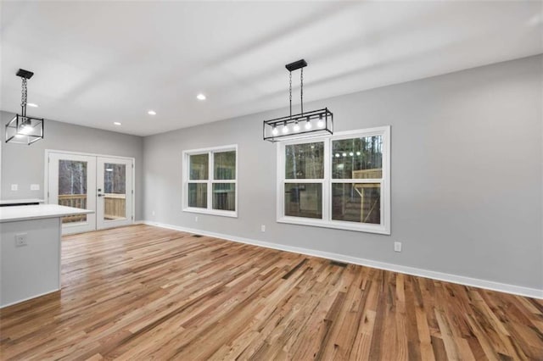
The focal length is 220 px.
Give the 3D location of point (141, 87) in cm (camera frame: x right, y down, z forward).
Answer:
(-200, -143, 341)

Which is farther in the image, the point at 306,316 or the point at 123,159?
the point at 123,159

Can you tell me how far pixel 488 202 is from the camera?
2.72m

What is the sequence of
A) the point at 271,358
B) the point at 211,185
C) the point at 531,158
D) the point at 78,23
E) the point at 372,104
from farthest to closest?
the point at 211,185 → the point at 372,104 → the point at 531,158 → the point at 78,23 → the point at 271,358

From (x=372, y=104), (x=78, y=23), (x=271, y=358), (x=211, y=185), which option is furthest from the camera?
(x=211, y=185)

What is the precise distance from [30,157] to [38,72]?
3.03 meters

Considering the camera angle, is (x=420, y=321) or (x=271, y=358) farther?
(x=420, y=321)

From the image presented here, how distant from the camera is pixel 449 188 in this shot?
9.56 ft

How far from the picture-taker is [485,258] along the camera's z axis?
2.71m

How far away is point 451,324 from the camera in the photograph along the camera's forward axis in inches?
79.4

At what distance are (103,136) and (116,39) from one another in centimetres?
476

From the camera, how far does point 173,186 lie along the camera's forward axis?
6051 millimetres

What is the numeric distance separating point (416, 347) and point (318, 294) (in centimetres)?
101

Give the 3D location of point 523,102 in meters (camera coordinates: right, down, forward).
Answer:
(2.92, -0.91, 2.57)

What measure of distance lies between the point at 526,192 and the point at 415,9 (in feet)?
8.01

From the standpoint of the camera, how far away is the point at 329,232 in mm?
3742

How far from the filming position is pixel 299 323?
2023 mm

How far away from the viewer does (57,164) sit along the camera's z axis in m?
5.19

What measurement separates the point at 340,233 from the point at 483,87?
2667 mm

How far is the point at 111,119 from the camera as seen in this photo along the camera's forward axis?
16.7 feet

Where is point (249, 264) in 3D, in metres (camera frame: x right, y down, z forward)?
(-0.34, 1.31, 3.45)

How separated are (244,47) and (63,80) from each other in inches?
108
